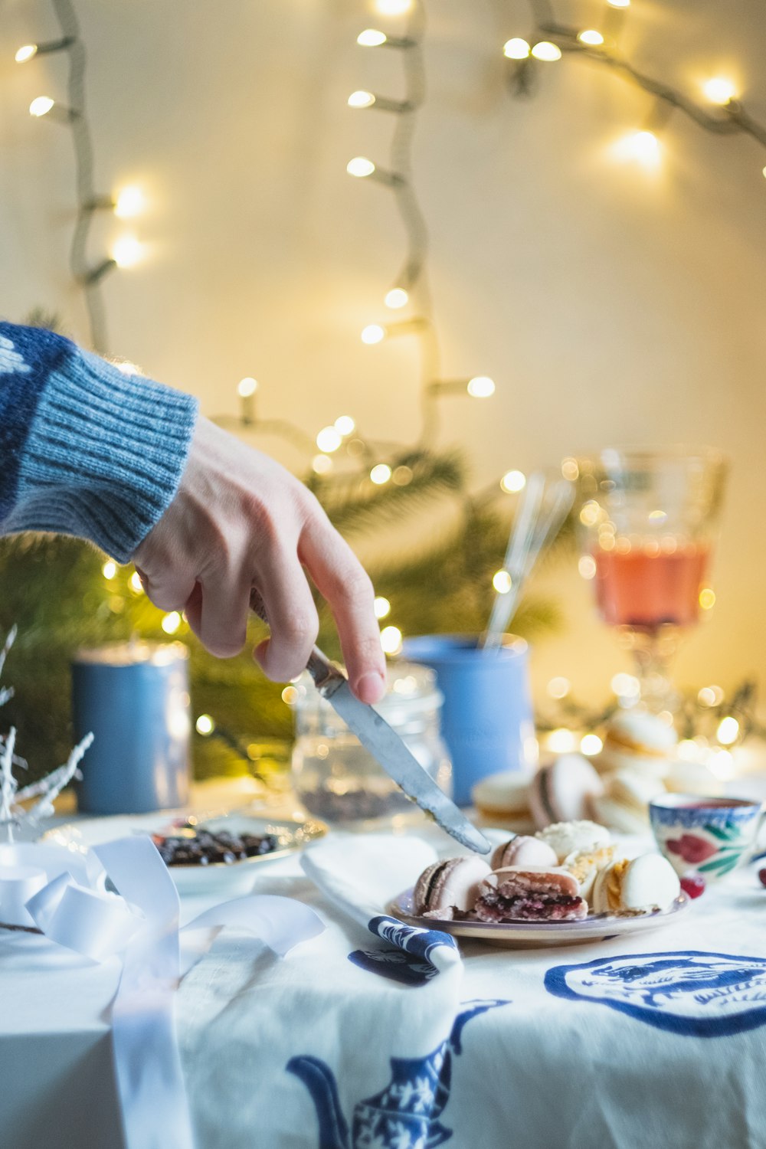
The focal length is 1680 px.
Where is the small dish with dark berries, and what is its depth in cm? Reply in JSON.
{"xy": [198, 842], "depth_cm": 89.1}
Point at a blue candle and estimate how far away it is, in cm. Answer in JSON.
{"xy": [132, 726], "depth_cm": 107.9}
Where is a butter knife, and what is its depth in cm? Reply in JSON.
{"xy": [386, 746], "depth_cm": 83.5}
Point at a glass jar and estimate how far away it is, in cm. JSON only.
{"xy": [351, 765], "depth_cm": 103.6}
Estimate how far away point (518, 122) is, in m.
1.42
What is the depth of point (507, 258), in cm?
144.7
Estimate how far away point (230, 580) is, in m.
0.83
